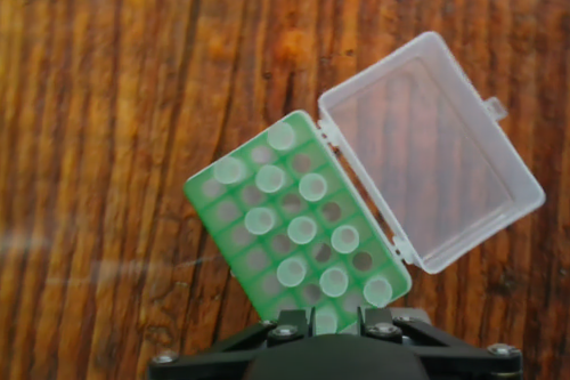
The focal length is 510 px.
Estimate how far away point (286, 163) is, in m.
0.294
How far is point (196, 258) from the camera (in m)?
0.439
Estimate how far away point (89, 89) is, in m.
0.450
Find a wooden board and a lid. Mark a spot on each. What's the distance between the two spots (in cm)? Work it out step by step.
Wooden board: at (141, 66), depth ≈ 44.6 cm
Lid: at (410, 126), depth ≈ 42.6 cm
Offset in the image plane ≈ 23.6 cm
Depth offset = 44.6 - 42.6 = 2.0 cm
Total distance = sqrt(offset in the image plane^2 + depth offset^2) = sqrt(23.6^2 + 2.0^2) = 23.7 cm
